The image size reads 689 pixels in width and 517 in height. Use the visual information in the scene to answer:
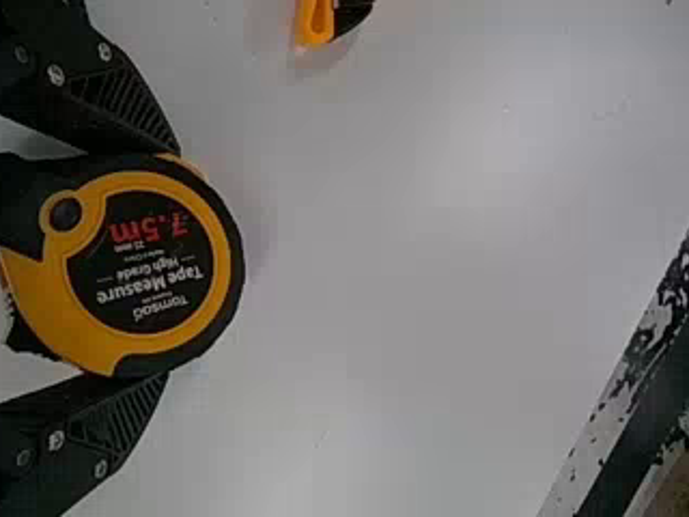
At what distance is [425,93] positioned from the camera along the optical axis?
0.235 m

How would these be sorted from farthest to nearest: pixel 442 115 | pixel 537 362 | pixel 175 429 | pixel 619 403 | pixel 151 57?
pixel 619 403 → pixel 537 362 → pixel 442 115 → pixel 175 429 → pixel 151 57

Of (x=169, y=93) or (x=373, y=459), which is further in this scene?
(x=373, y=459)

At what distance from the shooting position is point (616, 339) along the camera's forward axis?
1.165ft

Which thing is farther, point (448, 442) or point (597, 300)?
point (597, 300)

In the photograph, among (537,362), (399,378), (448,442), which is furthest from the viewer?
(537,362)

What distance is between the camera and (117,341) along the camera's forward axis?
0.465 feet

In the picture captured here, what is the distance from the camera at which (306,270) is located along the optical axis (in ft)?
0.739

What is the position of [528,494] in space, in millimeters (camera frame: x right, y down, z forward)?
(134, 172, 343)

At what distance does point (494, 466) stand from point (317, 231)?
0.704 feet

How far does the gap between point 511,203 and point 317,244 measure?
0.126 meters

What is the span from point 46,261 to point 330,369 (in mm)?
149

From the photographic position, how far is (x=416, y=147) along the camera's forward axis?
0.787 ft

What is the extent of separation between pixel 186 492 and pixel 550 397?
0.248 meters

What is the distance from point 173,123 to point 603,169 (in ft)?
0.886

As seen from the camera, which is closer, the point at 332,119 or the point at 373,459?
the point at 332,119

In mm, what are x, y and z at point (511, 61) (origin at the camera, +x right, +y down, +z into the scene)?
(91, -107, 256)

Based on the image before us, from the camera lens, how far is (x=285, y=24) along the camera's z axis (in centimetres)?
19.7

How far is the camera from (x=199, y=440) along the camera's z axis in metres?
0.218

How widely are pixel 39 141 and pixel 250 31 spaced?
0.092 meters

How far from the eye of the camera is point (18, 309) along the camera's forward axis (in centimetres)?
12.8

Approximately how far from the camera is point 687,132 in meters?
0.344

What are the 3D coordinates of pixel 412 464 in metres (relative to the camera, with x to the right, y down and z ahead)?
(0.041, 0.125, 0.284)
